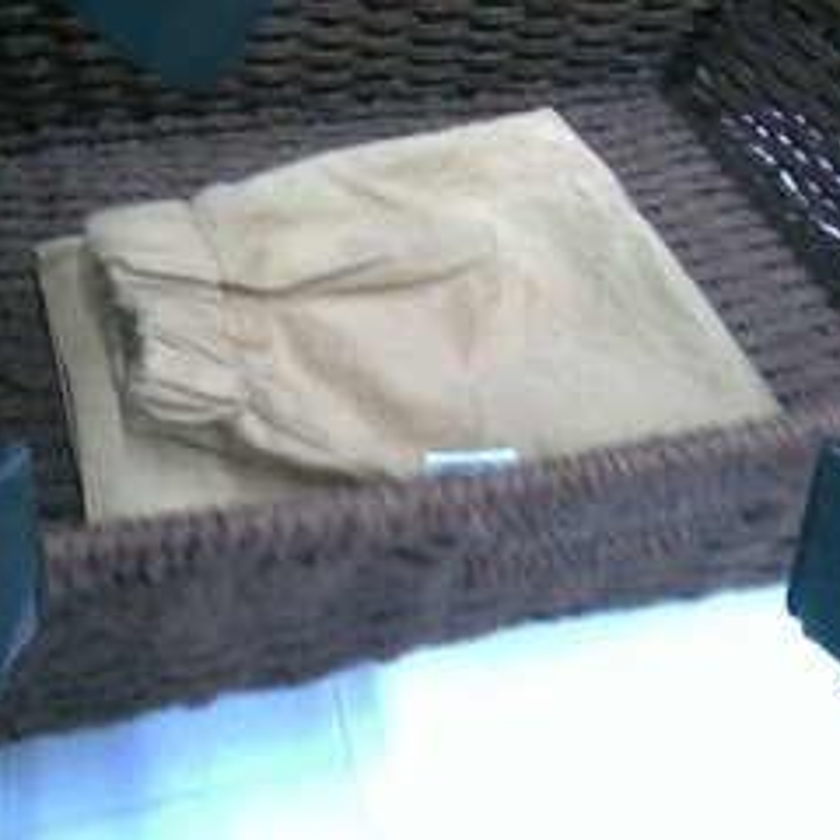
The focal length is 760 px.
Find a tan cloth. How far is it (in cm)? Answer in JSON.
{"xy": [397, 302], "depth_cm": 27.3}
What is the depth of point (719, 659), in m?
0.227
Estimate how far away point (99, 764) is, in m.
0.205
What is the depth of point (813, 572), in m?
0.086
